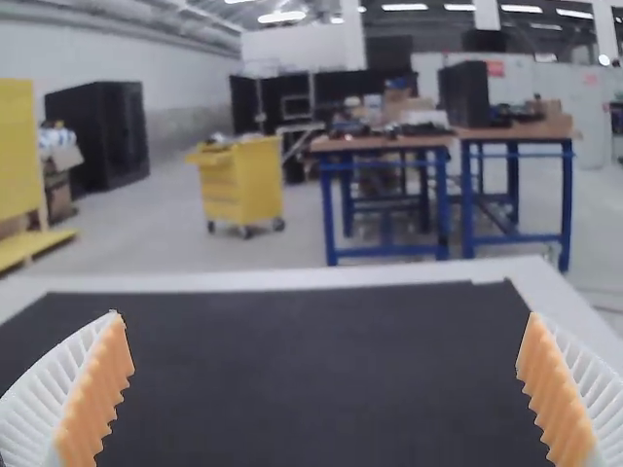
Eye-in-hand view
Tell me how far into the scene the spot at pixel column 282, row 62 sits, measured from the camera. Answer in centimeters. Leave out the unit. 690.2
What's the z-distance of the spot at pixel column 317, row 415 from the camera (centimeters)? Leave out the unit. 58.6
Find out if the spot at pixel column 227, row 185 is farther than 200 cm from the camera yes
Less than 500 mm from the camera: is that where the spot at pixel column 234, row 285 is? no
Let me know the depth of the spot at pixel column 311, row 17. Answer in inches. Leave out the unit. 302.9
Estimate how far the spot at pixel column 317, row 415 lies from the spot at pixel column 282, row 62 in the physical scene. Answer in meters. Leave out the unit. 6.875
